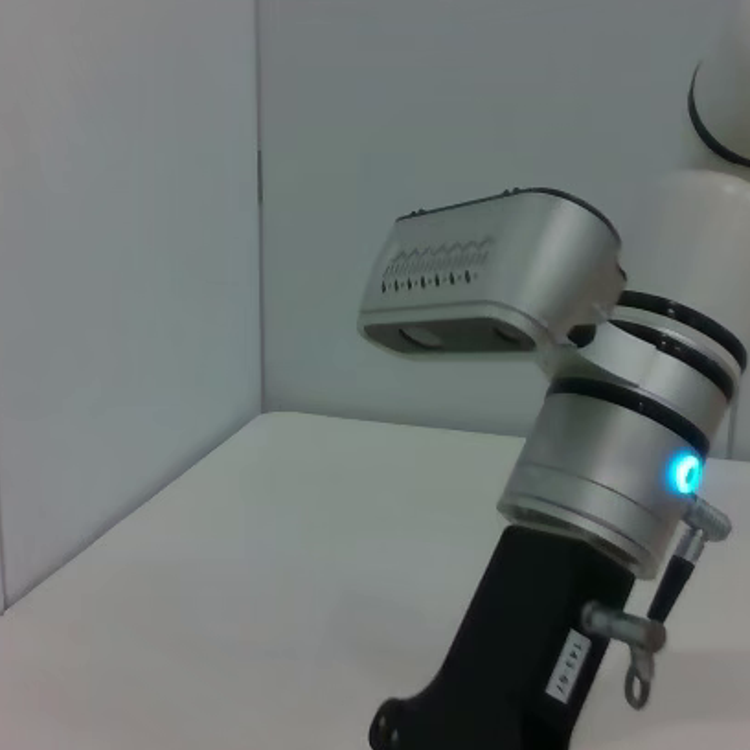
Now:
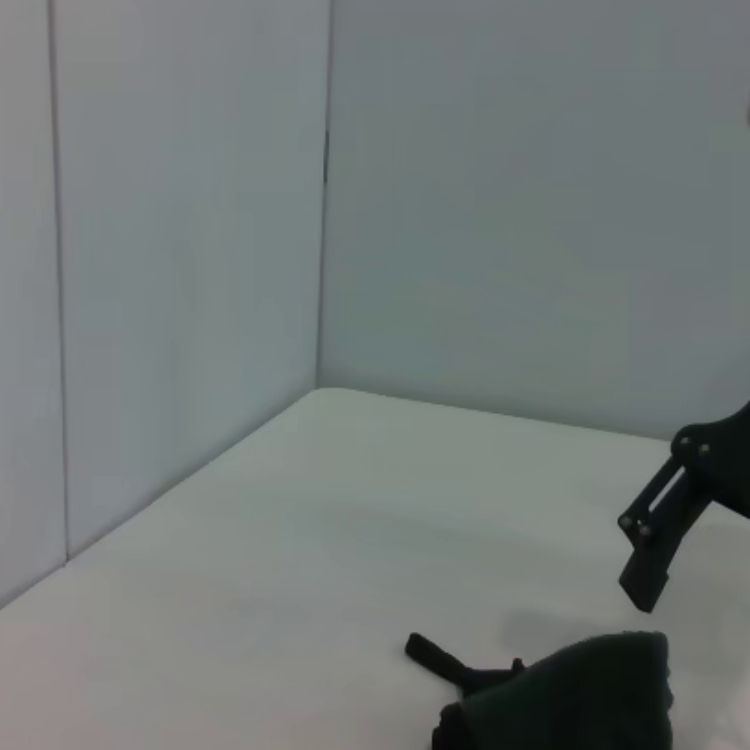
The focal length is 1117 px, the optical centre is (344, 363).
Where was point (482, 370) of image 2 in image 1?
[428, 385]
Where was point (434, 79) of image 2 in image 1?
[364, 93]
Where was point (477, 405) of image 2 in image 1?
[424, 420]
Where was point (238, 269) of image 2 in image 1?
[172, 294]
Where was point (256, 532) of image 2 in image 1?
[203, 566]
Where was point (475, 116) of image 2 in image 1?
[407, 129]
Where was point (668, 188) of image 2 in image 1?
[603, 193]
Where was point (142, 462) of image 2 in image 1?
[80, 500]
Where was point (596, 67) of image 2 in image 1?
[525, 74]
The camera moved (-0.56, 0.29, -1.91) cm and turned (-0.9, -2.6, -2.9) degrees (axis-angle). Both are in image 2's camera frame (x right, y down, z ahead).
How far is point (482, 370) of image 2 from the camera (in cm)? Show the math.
Match in image 1: (428, 385)
Lens distortion: small
With the camera's turn undone = (428, 385) rotated by (0.9, 2.6, 2.9) degrees = (478, 373)
Shift in x = 478 - 482 = -4 px, too small to triangulate
Estimated depth ≈ 97.0 cm
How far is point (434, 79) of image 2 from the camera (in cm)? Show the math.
Match in image 1: (364, 93)
Lens distortion: small
With the camera's turn undone = (364, 93) rotated by (0.9, 2.6, 2.9) degrees = (429, 76)
Shift in x = 429 - 434 = -5 px, too small to triangulate
Estimated depth ≈ 91.4 cm
